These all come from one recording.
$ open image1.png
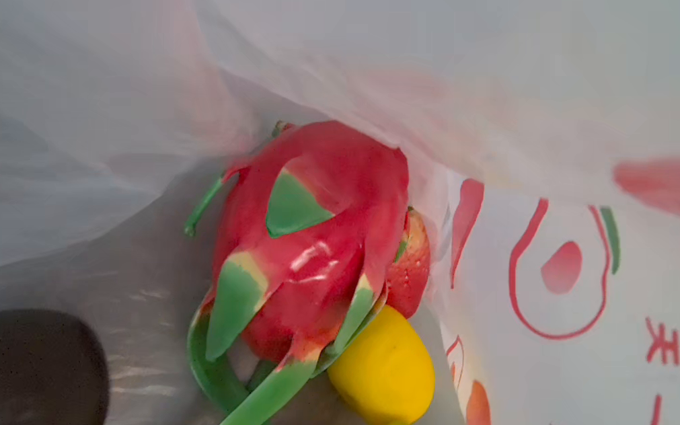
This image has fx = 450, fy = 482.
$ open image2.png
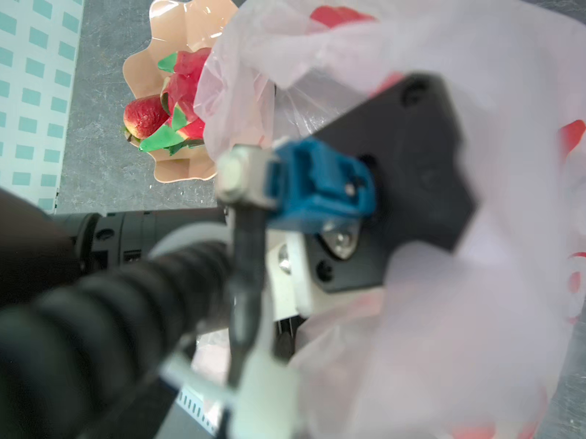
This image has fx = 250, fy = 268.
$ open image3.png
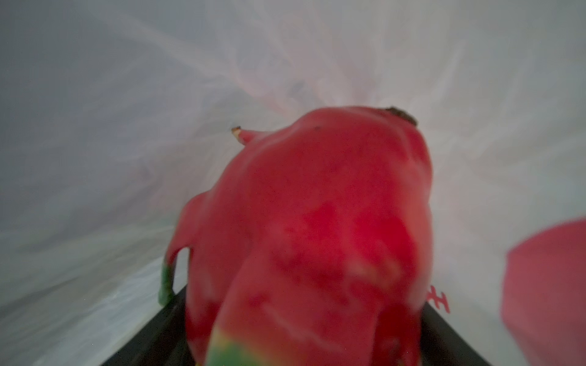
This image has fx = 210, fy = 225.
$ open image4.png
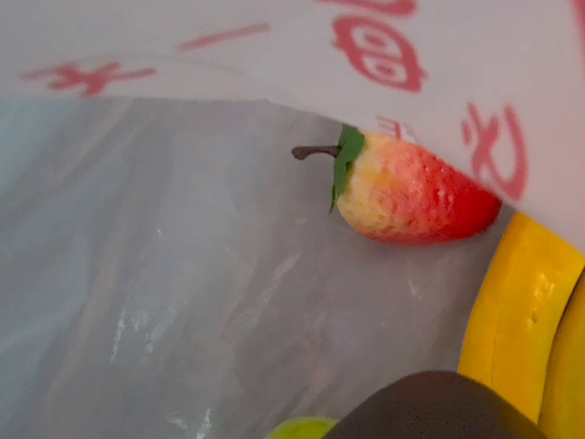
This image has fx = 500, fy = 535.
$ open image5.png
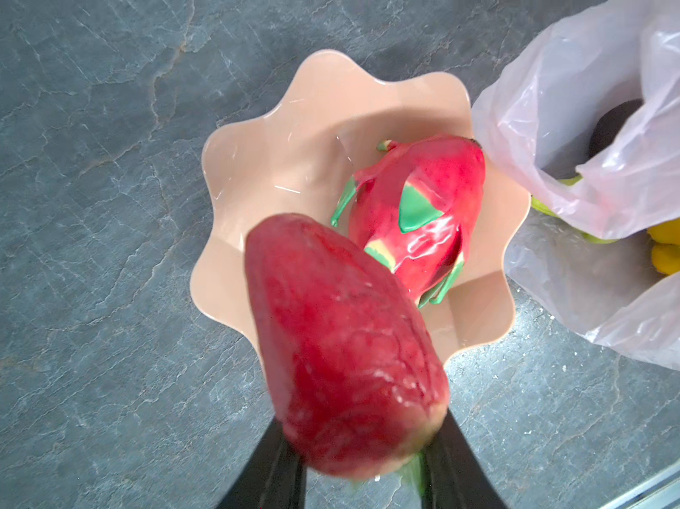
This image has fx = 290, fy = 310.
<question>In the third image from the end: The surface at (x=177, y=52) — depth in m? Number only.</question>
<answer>0.235</answer>
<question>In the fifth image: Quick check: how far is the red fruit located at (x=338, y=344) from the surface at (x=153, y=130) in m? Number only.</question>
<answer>0.282</answer>
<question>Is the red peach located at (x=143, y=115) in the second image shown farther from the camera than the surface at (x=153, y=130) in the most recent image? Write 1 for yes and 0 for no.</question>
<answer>1</answer>
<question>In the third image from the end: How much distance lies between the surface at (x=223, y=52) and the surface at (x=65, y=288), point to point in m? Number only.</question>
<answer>0.270</answer>
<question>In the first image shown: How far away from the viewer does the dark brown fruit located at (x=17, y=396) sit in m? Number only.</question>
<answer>0.173</answer>
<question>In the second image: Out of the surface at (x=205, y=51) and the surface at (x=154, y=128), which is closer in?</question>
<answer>surface at (x=205, y=51)</answer>
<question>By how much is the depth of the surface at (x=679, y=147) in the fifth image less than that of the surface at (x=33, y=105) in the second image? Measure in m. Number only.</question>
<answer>0.457</answer>
